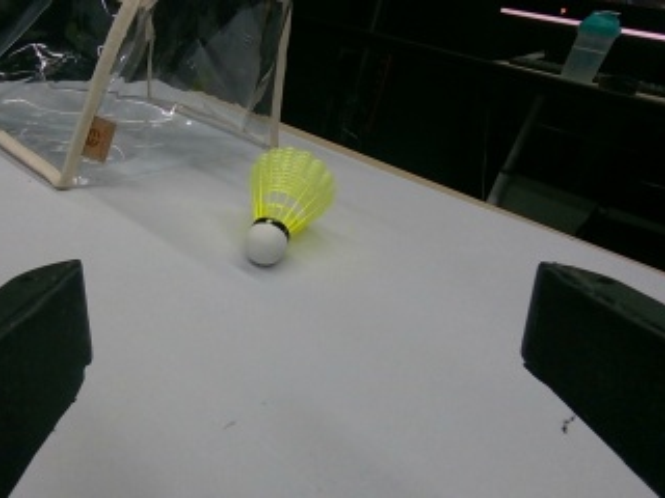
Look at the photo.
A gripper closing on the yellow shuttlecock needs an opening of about 0.055 m.
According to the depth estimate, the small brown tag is 0.335 m from the camera.
